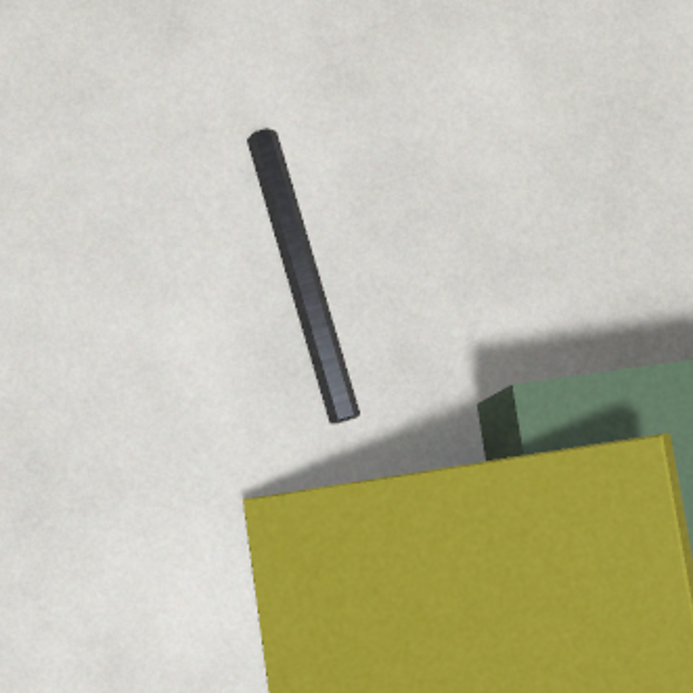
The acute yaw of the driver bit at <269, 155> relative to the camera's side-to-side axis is 73°.
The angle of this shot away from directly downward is 10°.
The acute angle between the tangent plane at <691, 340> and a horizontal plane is 0°.
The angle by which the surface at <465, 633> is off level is 35°.
